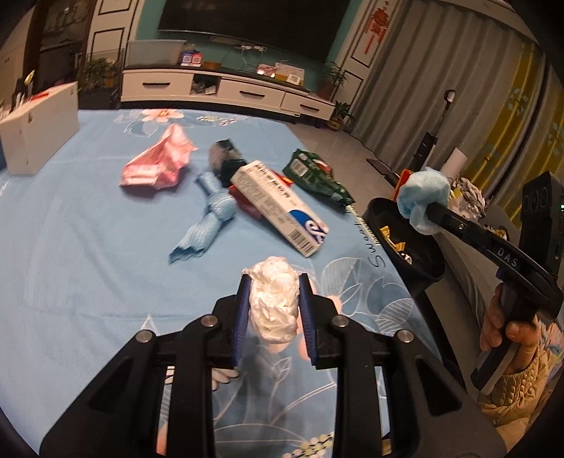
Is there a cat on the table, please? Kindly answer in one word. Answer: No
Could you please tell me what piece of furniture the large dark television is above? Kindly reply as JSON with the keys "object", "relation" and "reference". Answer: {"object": "television", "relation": "above", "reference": "white cabinet with drawers"}
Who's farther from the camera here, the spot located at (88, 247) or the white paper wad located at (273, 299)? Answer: spot located at (88, 247)
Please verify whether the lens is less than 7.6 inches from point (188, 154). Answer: no
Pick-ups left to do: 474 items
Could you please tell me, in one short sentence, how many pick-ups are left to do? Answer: There are 474 items left to pick up.
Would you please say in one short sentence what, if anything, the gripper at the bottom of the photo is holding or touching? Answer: It is holding a crumpled white wad between its black jaws.
